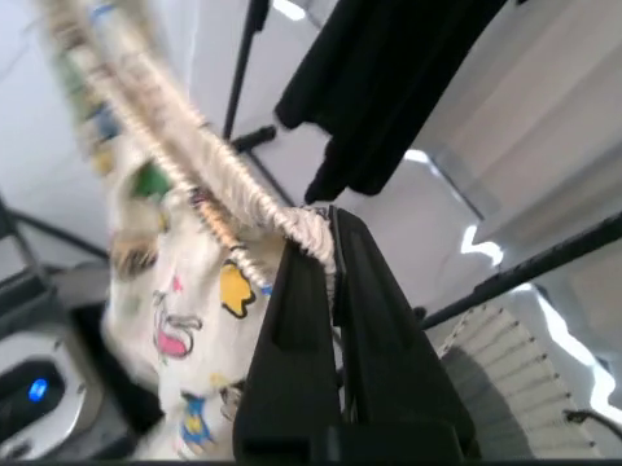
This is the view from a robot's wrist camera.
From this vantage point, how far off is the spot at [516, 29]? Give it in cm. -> 111.3 centimetres
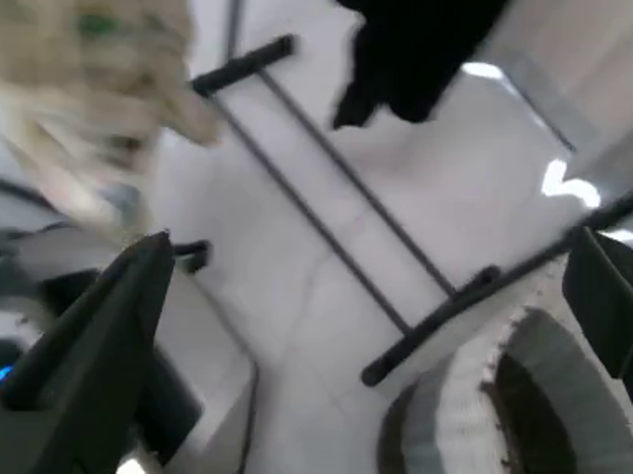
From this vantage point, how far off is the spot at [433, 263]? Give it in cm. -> 117.0 centimetres
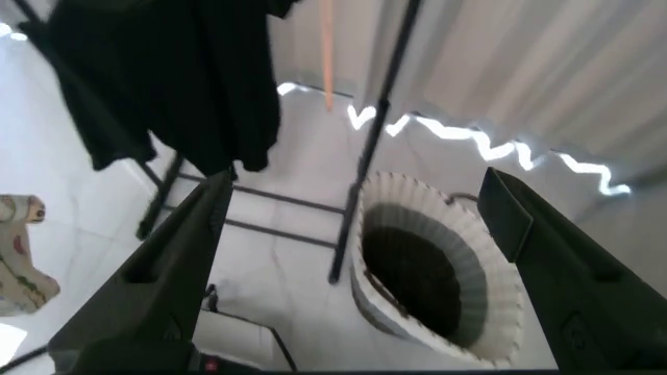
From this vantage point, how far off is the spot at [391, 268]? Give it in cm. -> 117.5 centimetres
